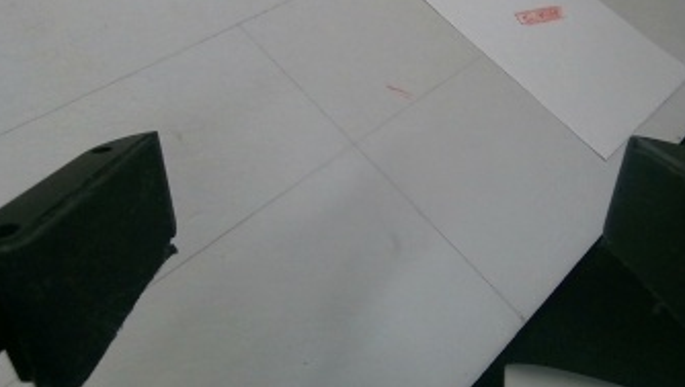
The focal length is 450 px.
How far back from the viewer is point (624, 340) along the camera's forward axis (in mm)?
205

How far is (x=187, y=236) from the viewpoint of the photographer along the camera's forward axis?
0.180 meters

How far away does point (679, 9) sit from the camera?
0.293m

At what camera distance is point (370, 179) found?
0.667 ft

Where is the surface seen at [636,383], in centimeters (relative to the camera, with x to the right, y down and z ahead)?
(13.4, 8.7, 19.6)

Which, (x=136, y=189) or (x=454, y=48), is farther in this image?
(x=454, y=48)

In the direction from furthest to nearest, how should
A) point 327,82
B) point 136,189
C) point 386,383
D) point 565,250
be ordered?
point 327,82 → point 565,250 → point 386,383 → point 136,189

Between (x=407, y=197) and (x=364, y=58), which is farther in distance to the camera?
(x=364, y=58)

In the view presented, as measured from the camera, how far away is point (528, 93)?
9.45 inches

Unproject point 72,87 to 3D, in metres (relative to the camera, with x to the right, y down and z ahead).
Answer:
(-0.122, -0.048, 0.204)

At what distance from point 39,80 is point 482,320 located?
0.220 metres

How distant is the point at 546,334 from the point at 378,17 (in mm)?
186

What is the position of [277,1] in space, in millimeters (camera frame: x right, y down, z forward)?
(-35, -107, 246)

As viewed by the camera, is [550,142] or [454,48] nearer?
[550,142]

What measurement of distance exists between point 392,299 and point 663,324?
0.453 ft

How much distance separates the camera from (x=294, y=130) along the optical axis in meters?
0.210

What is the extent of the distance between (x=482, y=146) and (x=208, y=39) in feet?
0.488

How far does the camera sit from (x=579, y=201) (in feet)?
0.698

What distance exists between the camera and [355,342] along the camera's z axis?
17.0 cm

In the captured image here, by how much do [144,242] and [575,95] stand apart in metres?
0.241

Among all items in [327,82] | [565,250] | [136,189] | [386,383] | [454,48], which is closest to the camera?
[136,189]

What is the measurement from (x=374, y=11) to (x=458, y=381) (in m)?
0.197

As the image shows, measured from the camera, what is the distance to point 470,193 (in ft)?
0.679
